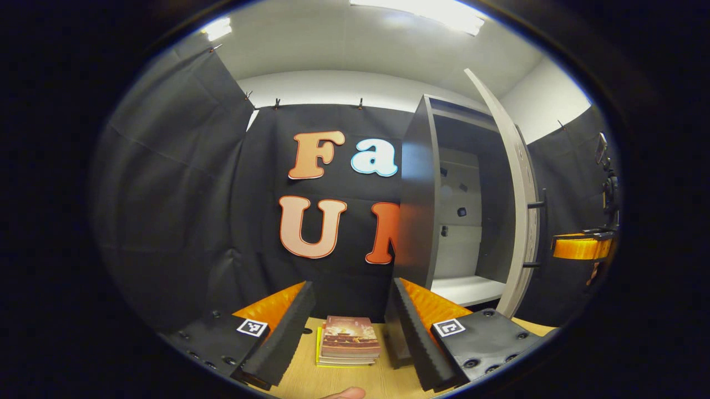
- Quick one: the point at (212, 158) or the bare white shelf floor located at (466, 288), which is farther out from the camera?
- The point at (212, 158).
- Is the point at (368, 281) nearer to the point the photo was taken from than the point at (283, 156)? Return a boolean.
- True
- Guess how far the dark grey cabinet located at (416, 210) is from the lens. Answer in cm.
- 44.9 centimetres.
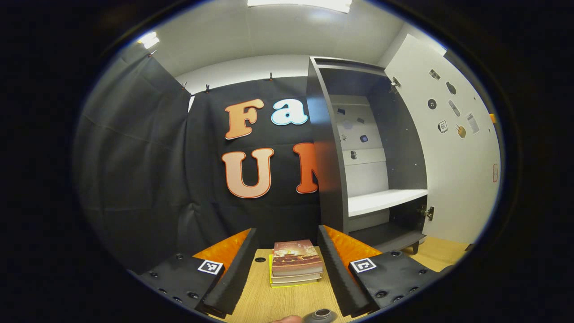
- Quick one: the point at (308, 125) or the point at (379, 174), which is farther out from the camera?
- The point at (308, 125).
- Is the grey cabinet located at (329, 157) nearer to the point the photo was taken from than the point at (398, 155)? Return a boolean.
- True
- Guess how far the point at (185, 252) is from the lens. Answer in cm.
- 49.3 centimetres.
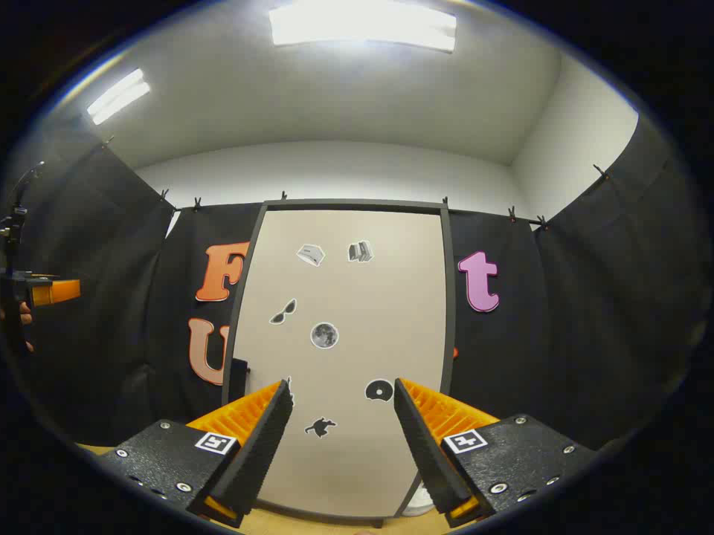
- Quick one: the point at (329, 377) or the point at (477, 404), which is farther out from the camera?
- The point at (477, 404).
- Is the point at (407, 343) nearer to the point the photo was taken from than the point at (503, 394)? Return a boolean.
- True
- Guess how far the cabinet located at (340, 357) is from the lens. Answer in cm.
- 35.3 centimetres.
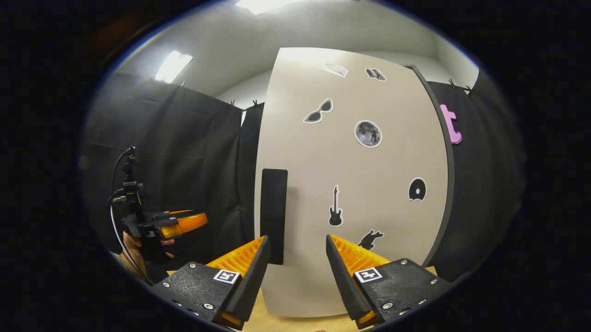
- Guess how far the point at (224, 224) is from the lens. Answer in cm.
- 72.2 centimetres.
